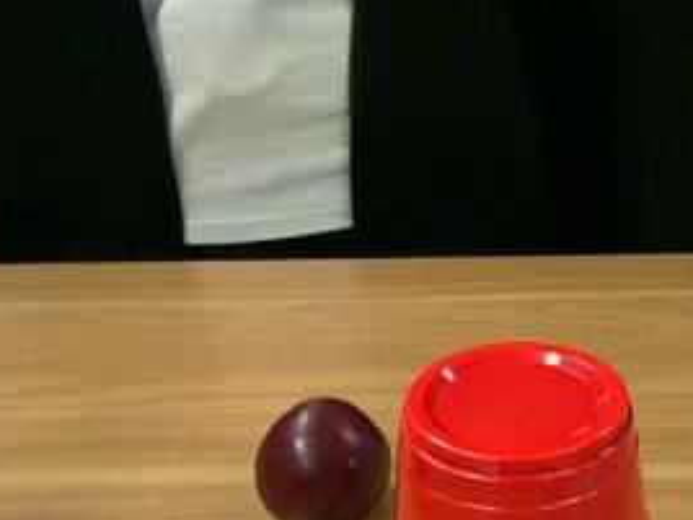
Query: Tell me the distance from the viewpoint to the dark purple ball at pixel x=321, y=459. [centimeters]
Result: 37.5 centimeters or so.
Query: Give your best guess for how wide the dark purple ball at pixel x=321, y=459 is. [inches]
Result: I'd estimate 2.0 inches.
